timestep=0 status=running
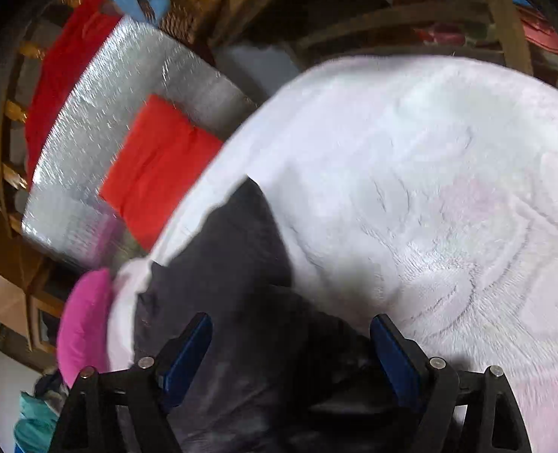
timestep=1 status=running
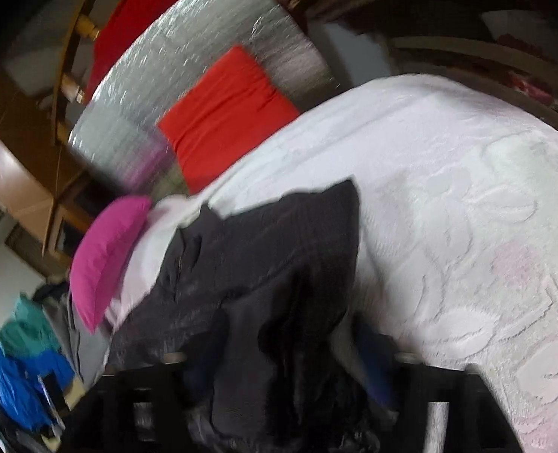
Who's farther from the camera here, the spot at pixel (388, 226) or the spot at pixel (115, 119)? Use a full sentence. Of the spot at pixel (388, 226) and the spot at pixel (115, 119), the more distant from the viewpoint is the spot at pixel (115, 119).
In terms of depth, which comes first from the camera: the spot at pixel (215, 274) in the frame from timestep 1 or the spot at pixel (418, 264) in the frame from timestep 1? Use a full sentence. Looking at the spot at pixel (215, 274) in the frame from timestep 1 and the spot at pixel (418, 264) in the frame from timestep 1, what sits nearer the lens is the spot at pixel (418, 264) in the frame from timestep 1.
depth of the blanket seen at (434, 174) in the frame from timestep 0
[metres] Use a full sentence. The blanket seen at (434, 174) in the frame from timestep 0 has a depth from the camera of 0.129 m.
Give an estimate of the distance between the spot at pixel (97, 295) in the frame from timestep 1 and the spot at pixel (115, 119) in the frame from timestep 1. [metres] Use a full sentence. distance from the spot at pixel (97, 295) in the frame from timestep 1 to the spot at pixel (115, 119) in the frame from timestep 1 is roughly 0.670 m
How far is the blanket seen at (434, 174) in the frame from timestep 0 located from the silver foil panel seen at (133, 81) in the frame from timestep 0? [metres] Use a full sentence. The 3D distance between the blanket seen at (434, 174) in the frame from timestep 0 and the silver foil panel seen at (133, 81) in the frame from timestep 0 comes to 0.866 m.
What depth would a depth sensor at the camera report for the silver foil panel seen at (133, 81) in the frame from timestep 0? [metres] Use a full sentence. The silver foil panel seen at (133, 81) in the frame from timestep 0 is at a depth of 0.550 m.
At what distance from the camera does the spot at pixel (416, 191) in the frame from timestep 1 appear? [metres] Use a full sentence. The camera is separated from the spot at pixel (416, 191) in the frame from timestep 1 by 0.185 m.
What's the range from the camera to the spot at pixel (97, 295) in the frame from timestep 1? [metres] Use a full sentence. The z-distance from the camera to the spot at pixel (97, 295) in the frame from timestep 1 is 0.443 m.
